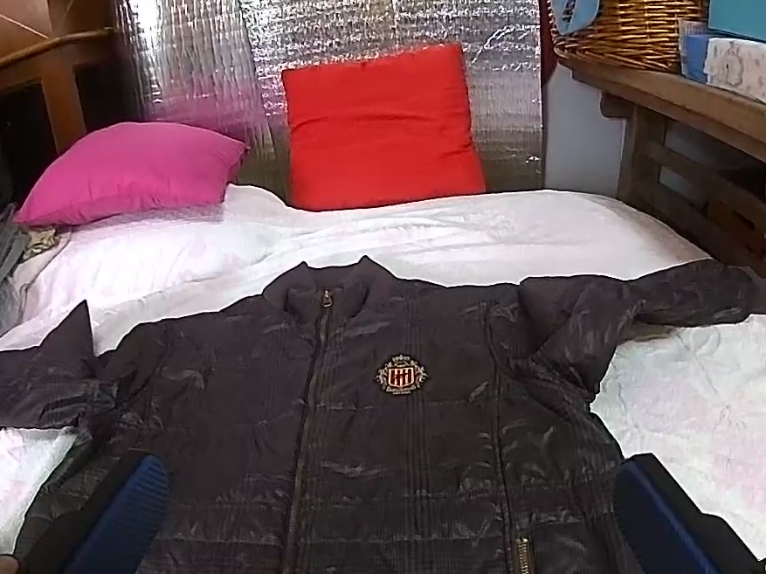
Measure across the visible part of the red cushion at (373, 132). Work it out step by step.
Physical span ≈ 38.0 cm
Opposite edges: (290, 146), (469, 117)
Apparent span = √((469 - 290)² + (146 - 117)²) = 181 px
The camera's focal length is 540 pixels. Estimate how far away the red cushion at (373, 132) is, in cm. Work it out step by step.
Depth = focal length × physical span / apparent span = 540 × 38.0 / 181 = 113.4 cm
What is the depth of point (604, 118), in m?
1.203
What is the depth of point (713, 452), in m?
0.399
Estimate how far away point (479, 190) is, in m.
1.059
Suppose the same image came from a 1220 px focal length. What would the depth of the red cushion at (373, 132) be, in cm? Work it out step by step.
Depth = focal length × physical span / apparent span = 1220 × 38.0 / 181 = 256.1 cm
